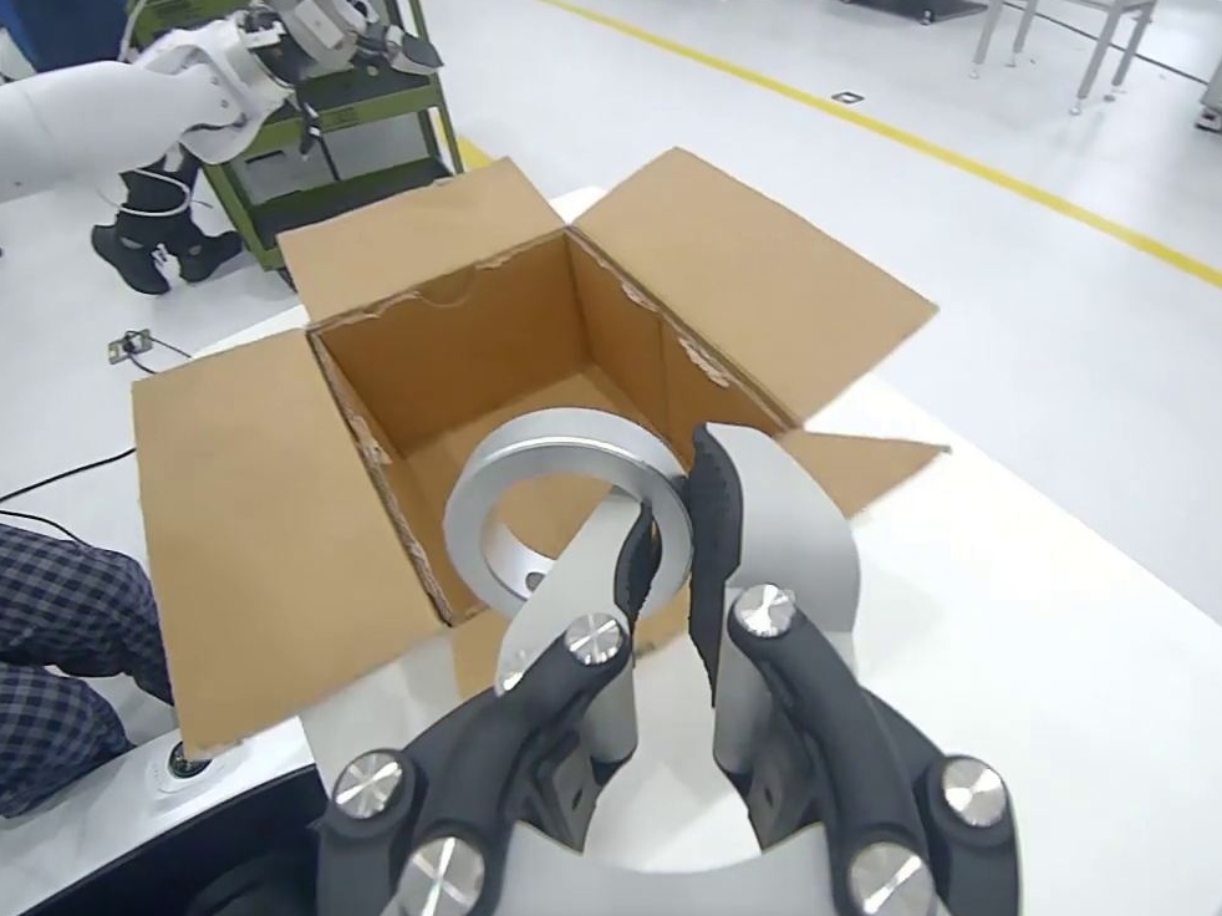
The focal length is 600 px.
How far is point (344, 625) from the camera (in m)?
0.298
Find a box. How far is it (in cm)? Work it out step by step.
Position in the image: (299, 466)
Edge pixels: (147, 540), (905, 288)
Apparent size = sqrt((905 - 147)^2 + (540 - 288)^2) = 799 px
True size ≈ 48.3 cm
Depth = focal length * true size / apparent size = 600 * 48.3 / 799 = 36.3 cm
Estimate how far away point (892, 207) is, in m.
2.058
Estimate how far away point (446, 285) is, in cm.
49.3
